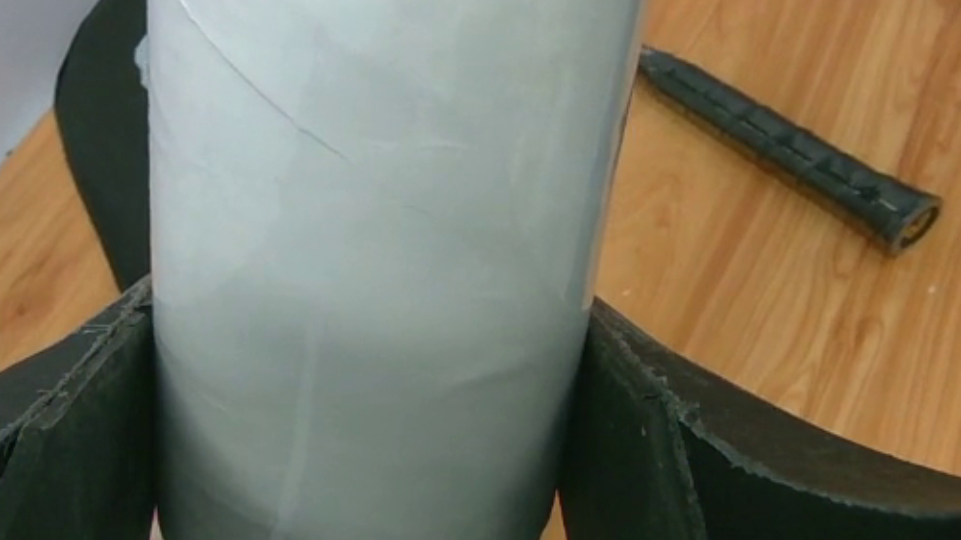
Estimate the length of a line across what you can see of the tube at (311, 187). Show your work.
Actual size ≈ 5.4 cm
Edges: (152, 186), (605, 189)
Size in the image = √((605 − 152)² + (189 − 186)²) = 453 px
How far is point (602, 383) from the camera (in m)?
0.109
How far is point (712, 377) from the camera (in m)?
0.102
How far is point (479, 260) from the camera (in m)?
0.091
